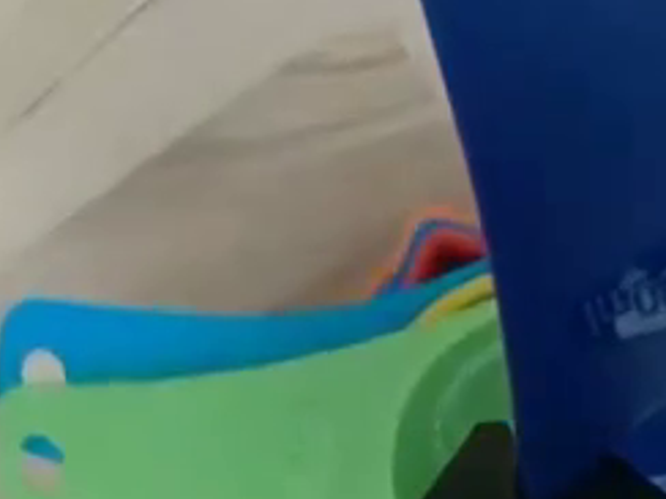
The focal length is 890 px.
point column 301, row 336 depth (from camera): 0.15 m
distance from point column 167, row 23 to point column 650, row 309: 0.16 m
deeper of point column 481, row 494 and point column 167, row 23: point column 167, row 23
